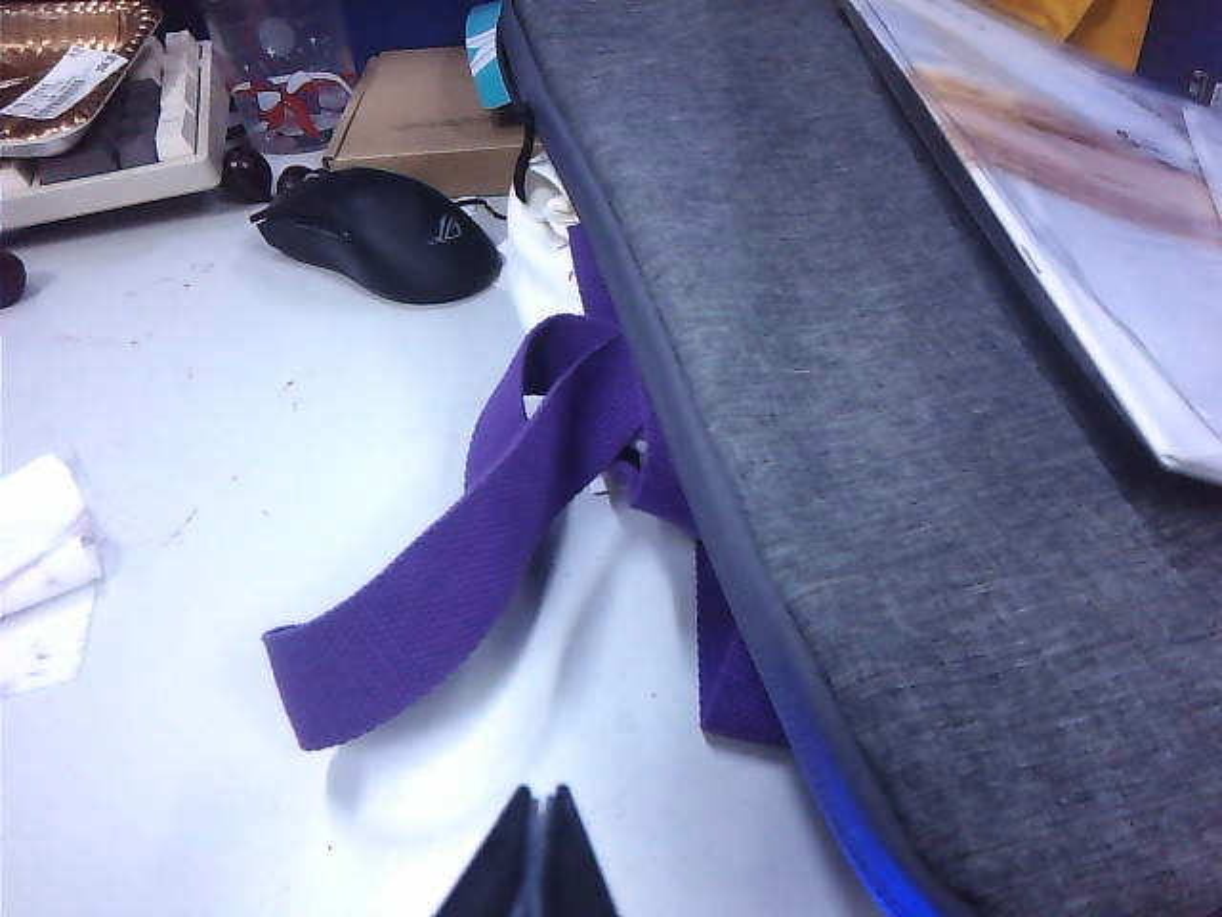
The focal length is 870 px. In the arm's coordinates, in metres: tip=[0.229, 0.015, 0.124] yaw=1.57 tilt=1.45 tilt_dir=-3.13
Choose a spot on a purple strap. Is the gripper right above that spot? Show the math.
Purple strap: pixel (476, 553)
Where the gripper would land: below the image
Gap right in the image ~ -0.038 m
Gap up in the image ~ 0.111 m
Image right, in the arm's axes = (cos(yaw), sin(yaw)) = (cos(1.57), sin(1.57)) = (0.001, 1.000)
Image up, in the arm's axes = (-sin(yaw), cos(yaw)) = (-1.000, 0.001)
Move = gap right * image right + gap up * image up = -0.038 * (0.001, 1.000) + 0.111 * (-1.000, 0.001) = (-0.111, -0.038) m
Goal = tip + move = (0.229, 0.015) + (-0.111, -0.038) = (0.118, -0.023) m
Distance to move = sqrt((-0.111)**2 + (-0.038)**2) = 0.117 m
Lined up (within 0.02 m)? 0.117 >= 0.02, so no
